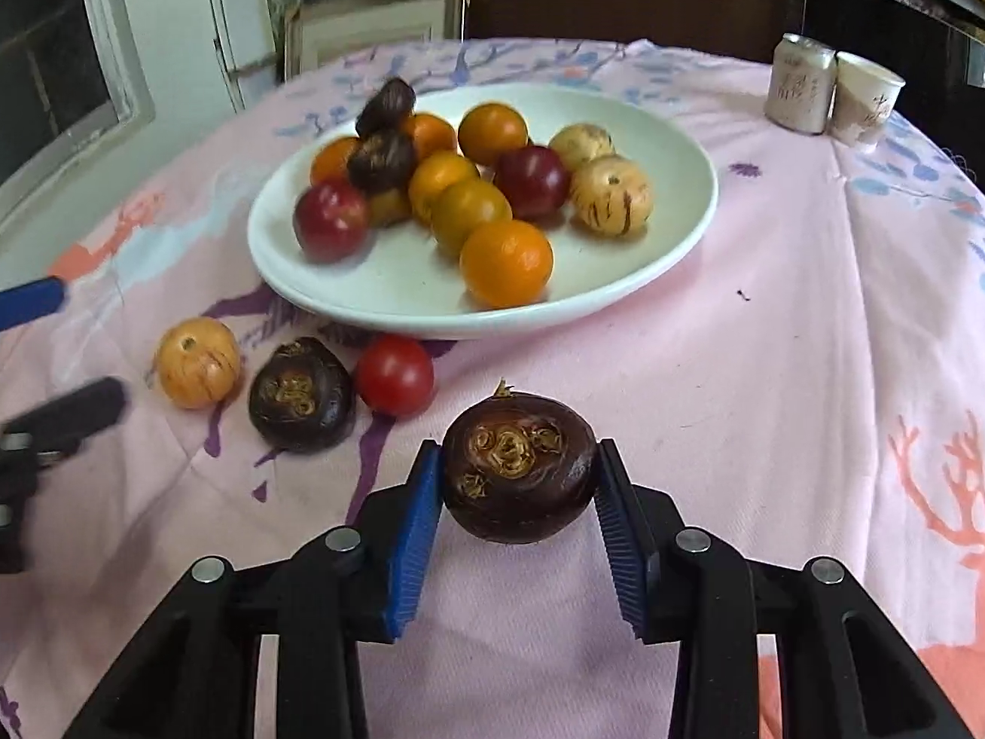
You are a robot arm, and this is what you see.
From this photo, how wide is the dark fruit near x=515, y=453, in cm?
3.6
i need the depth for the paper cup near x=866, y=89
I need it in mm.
285
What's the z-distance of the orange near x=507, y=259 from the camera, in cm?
17.4
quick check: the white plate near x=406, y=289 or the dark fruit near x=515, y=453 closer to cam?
dark fruit
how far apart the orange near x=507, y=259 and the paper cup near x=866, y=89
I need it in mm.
386
